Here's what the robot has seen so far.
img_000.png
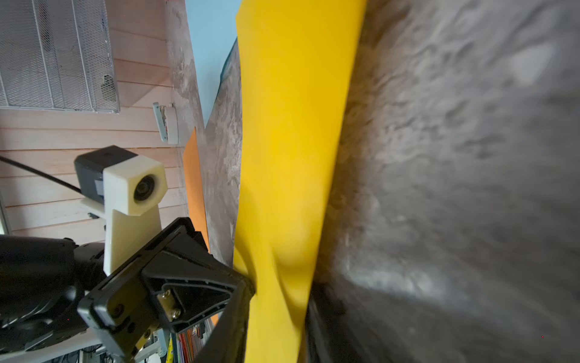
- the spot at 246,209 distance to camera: 0.15 metres
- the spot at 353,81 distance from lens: 0.06 metres
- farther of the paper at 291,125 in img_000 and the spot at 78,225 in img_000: the spot at 78,225 in img_000
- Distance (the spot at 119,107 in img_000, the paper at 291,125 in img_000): 0.69 metres
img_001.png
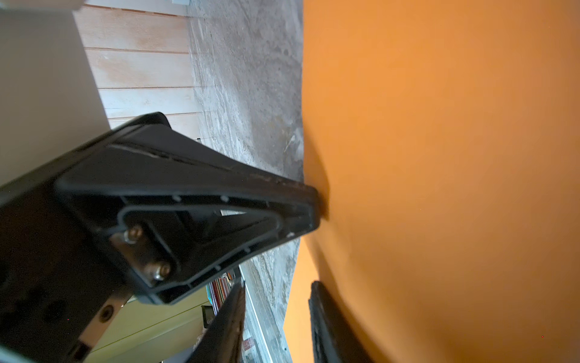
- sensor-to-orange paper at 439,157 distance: 0.04 metres
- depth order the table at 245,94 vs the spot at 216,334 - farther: the table at 245,94
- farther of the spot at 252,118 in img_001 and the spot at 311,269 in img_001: the spot at 252,118 in img_001
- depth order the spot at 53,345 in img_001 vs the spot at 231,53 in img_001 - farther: the spot at 231,53 in img_001
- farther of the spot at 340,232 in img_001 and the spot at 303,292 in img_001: the spot at 303,292 in img_001
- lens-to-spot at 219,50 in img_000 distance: 0.18 metres
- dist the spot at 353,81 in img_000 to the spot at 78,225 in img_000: 0.85 metres
